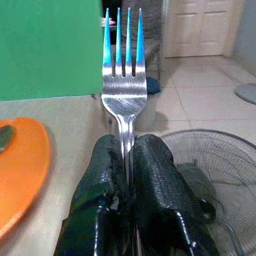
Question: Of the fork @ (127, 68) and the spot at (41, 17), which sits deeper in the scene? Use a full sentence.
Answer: Between the fork @ (127, 68) and the spot at (41, 17), the object deeper in the scene is the spot at (41, 17).

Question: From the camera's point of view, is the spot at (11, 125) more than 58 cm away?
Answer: no

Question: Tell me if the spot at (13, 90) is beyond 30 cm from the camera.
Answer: yes

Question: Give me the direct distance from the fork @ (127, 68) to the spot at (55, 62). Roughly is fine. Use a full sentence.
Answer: The actual distance between the fork @ (127, 68) and the spot at (55, 62) is close to 27 cm.

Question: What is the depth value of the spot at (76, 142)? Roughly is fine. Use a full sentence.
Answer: The estimated depth of the spot at (76, 142) from the camera is 30 cm.

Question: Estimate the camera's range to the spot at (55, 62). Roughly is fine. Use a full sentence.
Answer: The photo places the spot at (55, 62) at a depth of 36 cm.

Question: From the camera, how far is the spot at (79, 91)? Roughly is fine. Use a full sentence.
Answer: The camera is separated from the spot at (79, 91) by 39 cm.

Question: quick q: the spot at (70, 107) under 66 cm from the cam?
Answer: yes

